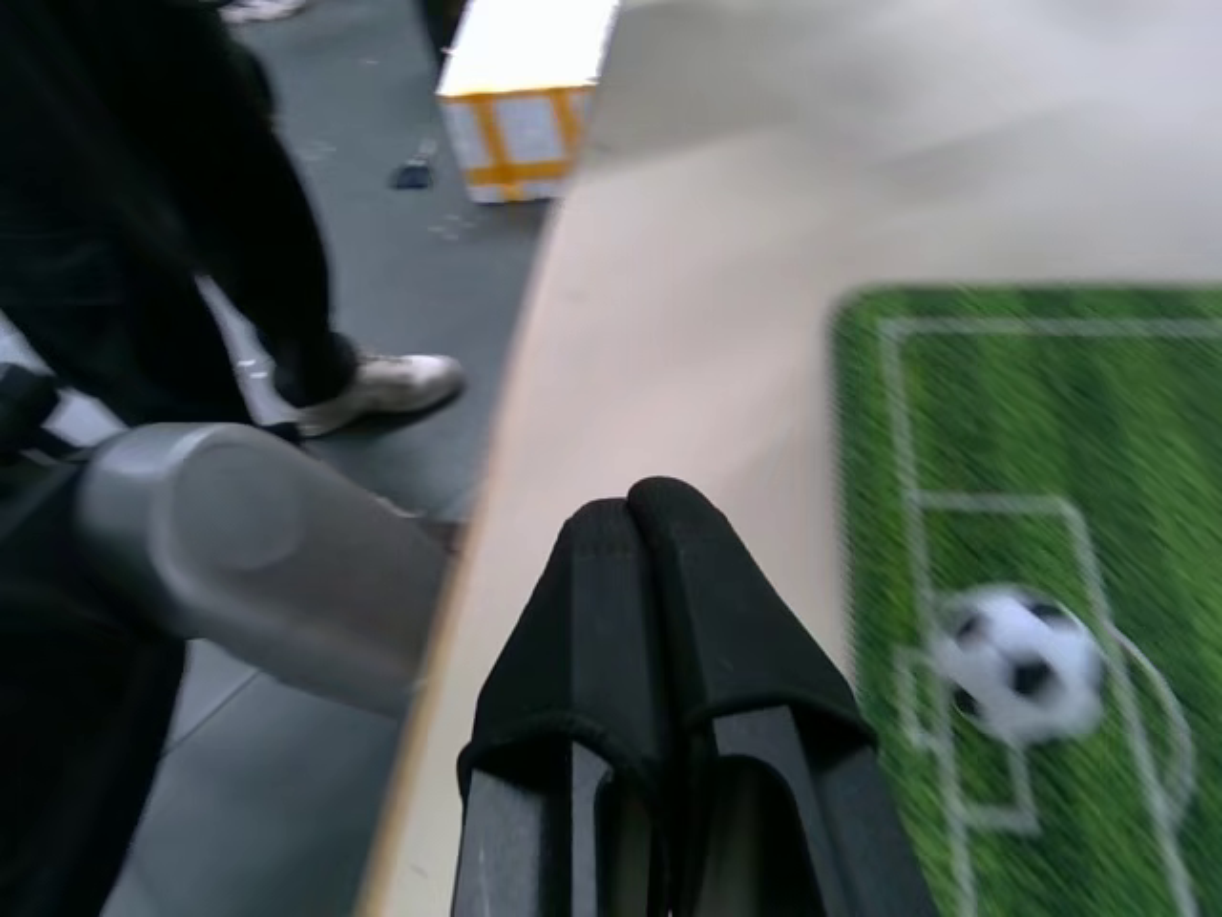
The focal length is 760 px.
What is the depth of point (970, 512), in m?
0.151
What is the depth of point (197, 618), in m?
0.317
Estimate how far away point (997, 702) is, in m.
0.128
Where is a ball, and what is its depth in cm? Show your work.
Position in the image: (1016, 658)
Endpoints: (936, 665), (1104, 665)
Size in the image = 1104 - 936 = 168 px
Physical size: about 2.8 cm
Depth = focal length * physical size / size in the image = 760 * 2.8 / 168 = 12.7 cm
